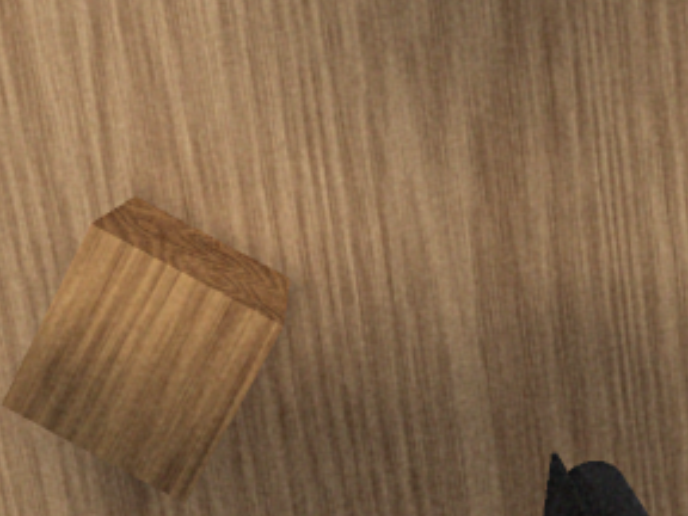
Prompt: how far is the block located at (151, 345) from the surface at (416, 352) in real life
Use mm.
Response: 70 mm

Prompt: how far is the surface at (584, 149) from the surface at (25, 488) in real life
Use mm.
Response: 157 mm

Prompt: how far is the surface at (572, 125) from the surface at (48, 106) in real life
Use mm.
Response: 119 mm

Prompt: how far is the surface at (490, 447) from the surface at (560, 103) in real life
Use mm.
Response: 82 mm

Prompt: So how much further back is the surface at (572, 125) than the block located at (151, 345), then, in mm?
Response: 35 mm

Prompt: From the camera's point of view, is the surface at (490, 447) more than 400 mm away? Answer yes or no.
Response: no

